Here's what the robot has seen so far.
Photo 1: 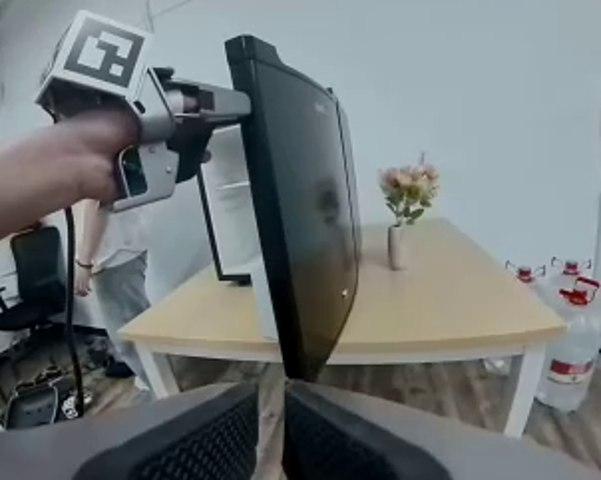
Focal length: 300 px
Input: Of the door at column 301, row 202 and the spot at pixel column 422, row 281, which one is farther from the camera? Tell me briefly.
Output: The spot at pixel column 422, row 281, by depth.
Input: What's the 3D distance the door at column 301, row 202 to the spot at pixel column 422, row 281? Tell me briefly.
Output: Straight line: 19 inches.
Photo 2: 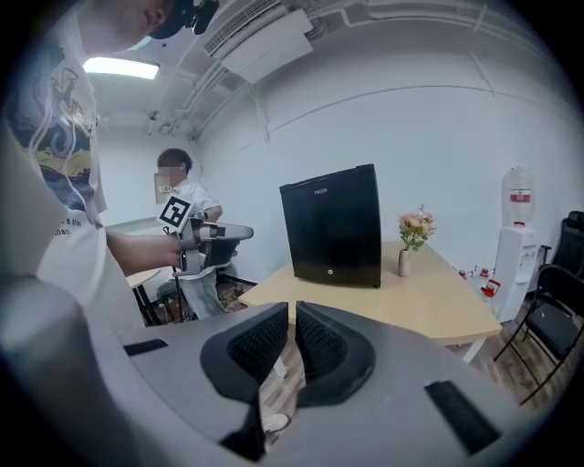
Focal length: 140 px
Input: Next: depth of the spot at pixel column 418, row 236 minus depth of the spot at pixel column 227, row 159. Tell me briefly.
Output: Around -56 inches, I think.
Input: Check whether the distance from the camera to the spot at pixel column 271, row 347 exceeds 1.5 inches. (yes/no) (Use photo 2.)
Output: yes
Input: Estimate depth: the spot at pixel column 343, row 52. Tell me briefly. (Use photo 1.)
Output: Somewhere near 51 inches.
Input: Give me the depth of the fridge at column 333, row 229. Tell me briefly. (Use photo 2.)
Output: The fridge at column 333, row 229 sits about 21 inches away.
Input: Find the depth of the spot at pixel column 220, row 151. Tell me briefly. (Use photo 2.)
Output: The depth is 77 inches.
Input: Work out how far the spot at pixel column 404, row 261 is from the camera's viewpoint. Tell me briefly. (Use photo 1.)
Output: It's 33 inches away.
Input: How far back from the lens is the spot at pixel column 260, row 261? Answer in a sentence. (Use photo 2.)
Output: The spot at pixel column 260, row 261 sits about 76 inches away.
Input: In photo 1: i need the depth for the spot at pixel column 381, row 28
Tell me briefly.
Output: Approximately 49 inches.
